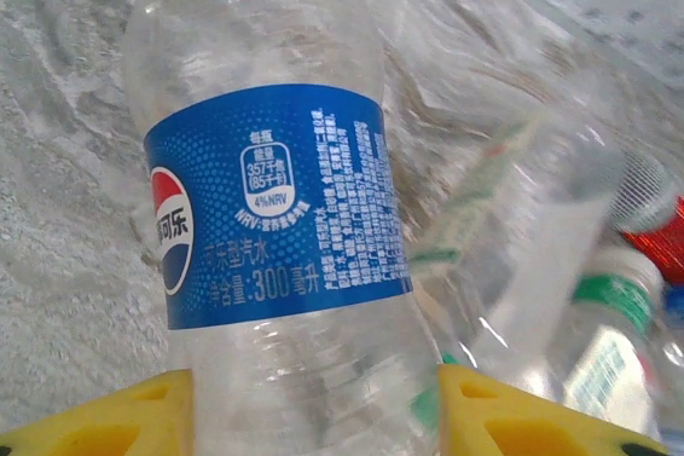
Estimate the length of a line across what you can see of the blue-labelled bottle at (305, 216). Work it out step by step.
True size: about 4.8 cm
Endpoints: (160, 241), (395, 202)
Size in pixels = sqrt((395 - 160)^2 + (241 - 202)^2) = 238 px
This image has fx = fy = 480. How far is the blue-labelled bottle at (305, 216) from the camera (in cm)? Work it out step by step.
Distance from the camera = focal length * true size / size in pixels = 480 * 4.8 / 238 = 9.7 cm
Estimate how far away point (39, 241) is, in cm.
17.3
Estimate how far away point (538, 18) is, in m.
0.349
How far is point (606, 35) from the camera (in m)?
0.402
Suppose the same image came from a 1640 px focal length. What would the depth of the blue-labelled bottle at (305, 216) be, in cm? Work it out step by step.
Distance from the camera = focal length * true size / size in pixels = 1640 * 4.8 / 238 = 33.1 cm
